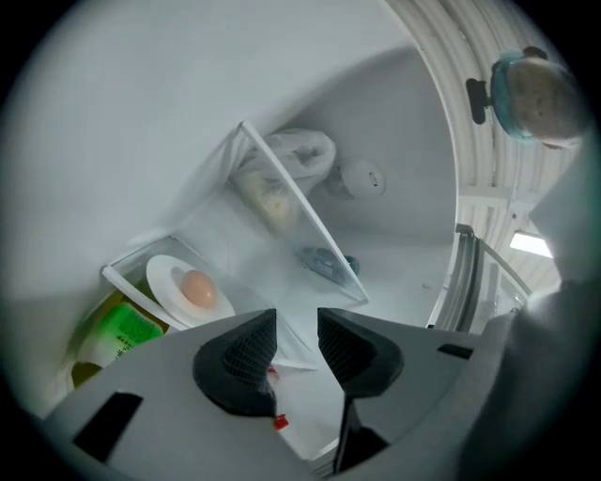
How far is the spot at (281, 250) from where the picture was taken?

Maybe 48.0 centimetres.

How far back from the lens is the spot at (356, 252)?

It's roughly 43.1 centimetres from the lens.

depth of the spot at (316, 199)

About 47.2 centimetres.

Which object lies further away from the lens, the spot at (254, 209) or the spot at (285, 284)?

The more distant is the spot at (285, 284).

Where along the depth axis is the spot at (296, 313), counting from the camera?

Roughly 40.2 centimetres.

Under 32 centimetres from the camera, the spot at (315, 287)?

Nope.

